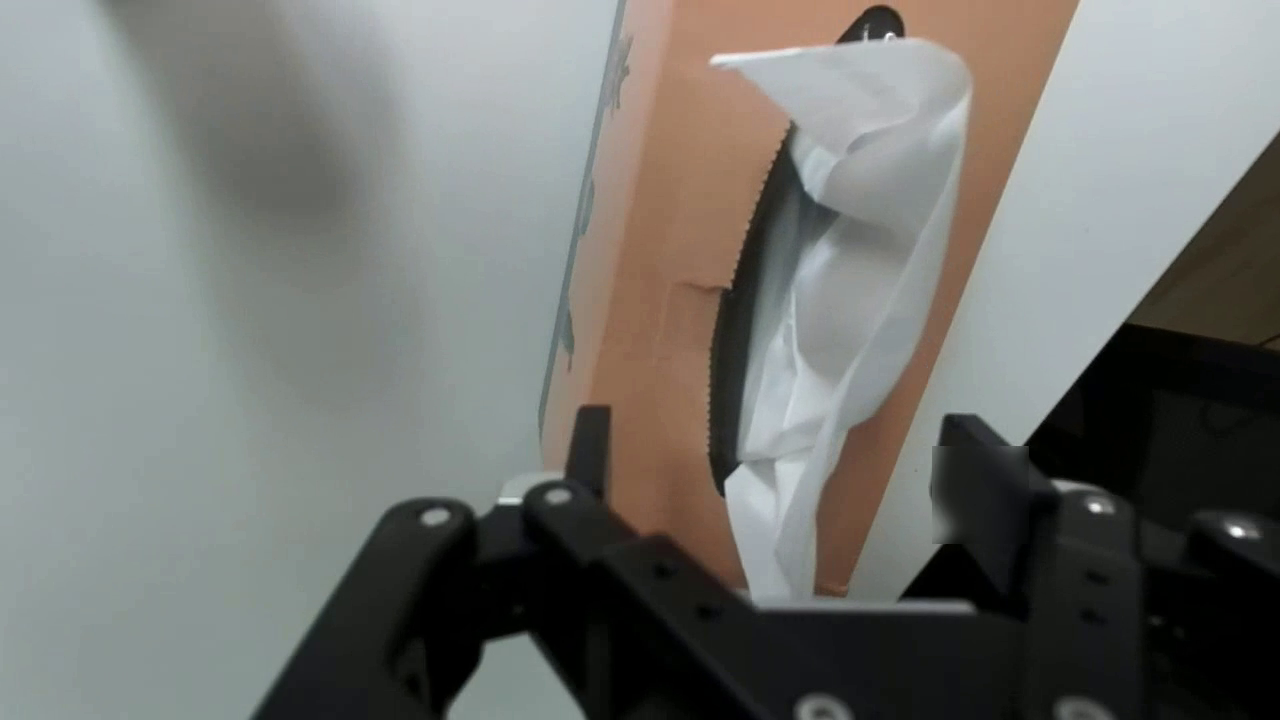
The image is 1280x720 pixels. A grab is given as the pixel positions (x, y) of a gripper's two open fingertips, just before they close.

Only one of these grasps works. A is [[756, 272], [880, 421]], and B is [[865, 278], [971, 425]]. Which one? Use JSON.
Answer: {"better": "A", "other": "finger_hits_object"}

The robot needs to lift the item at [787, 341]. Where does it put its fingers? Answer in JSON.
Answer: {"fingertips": [[752, 309], [940, 304]]}

